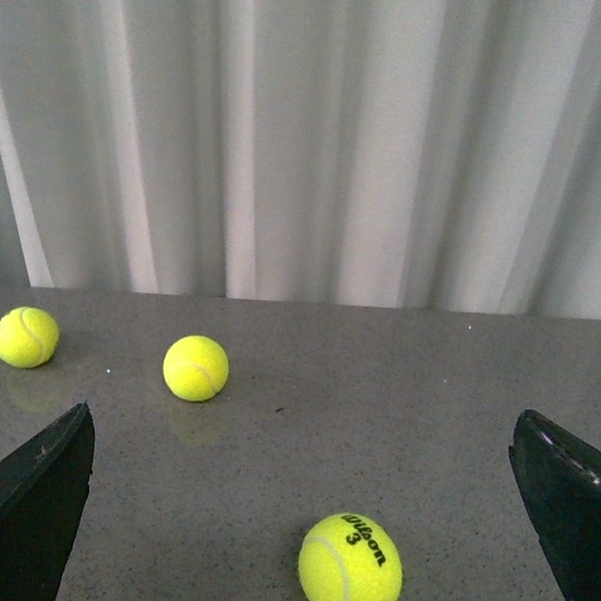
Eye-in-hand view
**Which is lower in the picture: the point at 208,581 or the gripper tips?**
The point at 208,581

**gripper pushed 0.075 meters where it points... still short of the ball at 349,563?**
Yes

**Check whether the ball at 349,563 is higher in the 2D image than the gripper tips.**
No

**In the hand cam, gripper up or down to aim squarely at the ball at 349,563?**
Down

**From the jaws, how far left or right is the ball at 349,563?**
0.051 meters to the right

